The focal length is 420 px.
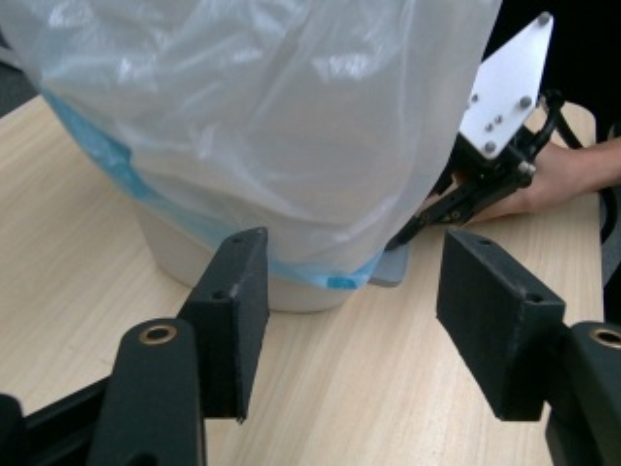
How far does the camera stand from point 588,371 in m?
0.059

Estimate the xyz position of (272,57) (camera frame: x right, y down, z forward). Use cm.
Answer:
(-1.2, -5.7, 13.7)

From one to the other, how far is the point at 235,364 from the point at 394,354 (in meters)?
0.252

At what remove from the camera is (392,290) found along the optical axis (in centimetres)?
34.2

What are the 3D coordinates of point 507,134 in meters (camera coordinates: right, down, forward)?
(0.119, -0.059, 0.251)

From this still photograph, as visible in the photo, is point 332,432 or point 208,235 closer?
point 208,235

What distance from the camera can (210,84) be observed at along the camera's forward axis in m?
0.141

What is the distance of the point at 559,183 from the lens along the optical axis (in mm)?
345

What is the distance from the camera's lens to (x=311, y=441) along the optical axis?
265 mm

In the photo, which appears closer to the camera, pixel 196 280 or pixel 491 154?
pixel 491 154

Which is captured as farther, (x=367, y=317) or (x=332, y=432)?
(x=367, y=317)

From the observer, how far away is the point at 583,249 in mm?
387

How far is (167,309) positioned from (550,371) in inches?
11.24

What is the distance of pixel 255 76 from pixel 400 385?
23.4 centimetres

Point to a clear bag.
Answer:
(278, 117)

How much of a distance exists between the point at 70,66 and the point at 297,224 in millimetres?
112

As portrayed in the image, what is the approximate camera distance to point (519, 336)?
0.072 metres

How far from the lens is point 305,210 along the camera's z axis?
19.8cm
